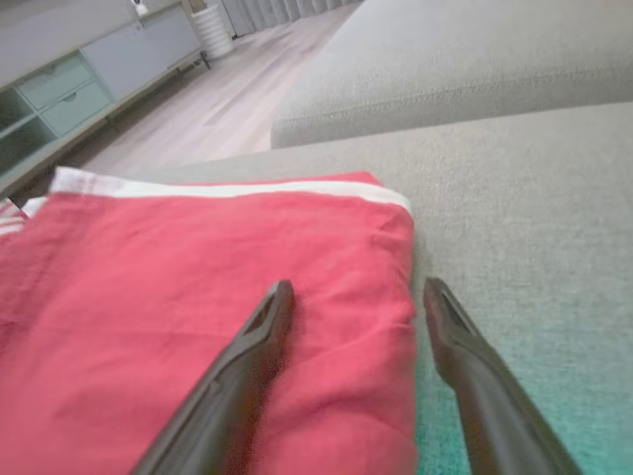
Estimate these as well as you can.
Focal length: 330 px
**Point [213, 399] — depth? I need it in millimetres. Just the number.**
68

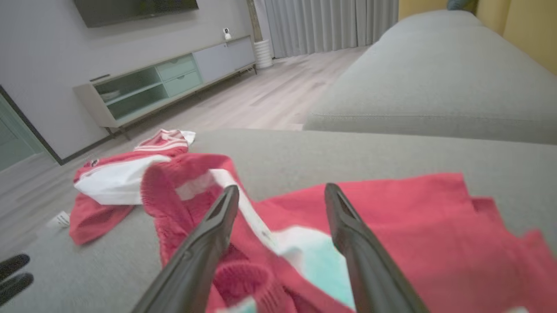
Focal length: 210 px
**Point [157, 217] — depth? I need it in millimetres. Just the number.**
164

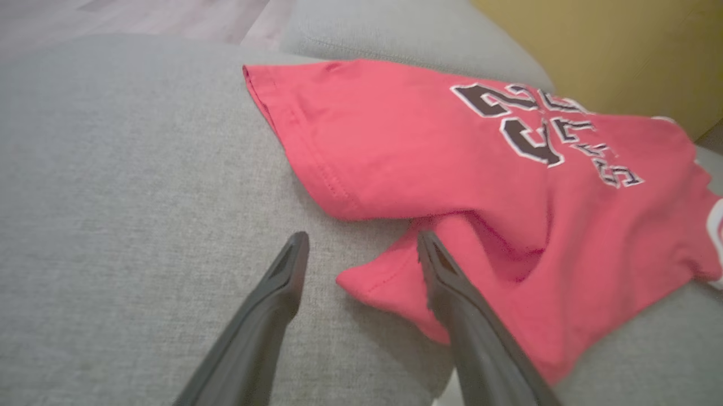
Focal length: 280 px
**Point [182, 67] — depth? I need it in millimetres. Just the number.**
225

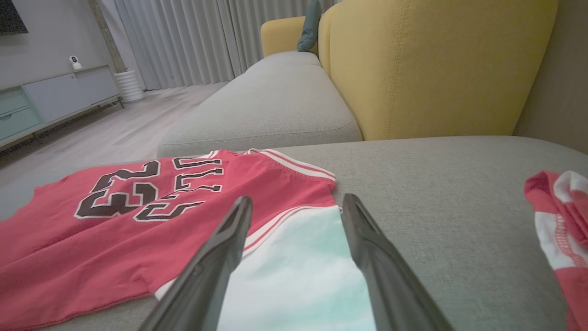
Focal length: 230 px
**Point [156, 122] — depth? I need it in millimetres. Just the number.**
1991

